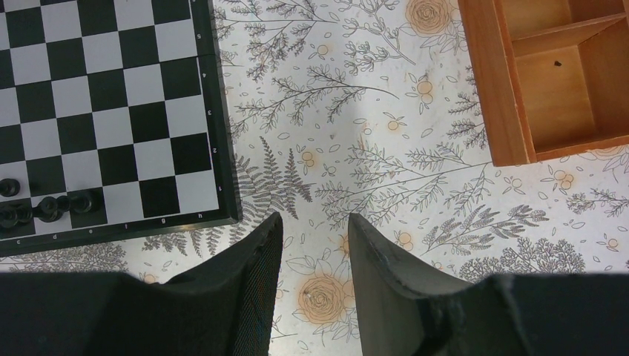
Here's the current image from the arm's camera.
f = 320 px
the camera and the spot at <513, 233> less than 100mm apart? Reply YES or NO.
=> NO.
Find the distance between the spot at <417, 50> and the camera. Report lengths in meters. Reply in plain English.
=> The camera sees the spot at <417, 50> at a depth of 0.276m.
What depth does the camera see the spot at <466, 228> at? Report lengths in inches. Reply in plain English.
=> The spot at <466, 228> lies at roughly 10.8in from the camera.
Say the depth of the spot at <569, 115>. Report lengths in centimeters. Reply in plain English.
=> From the lens, the spot at <569, 115> is about 26.8cm away.
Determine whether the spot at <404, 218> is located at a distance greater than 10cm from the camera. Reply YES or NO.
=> YES.
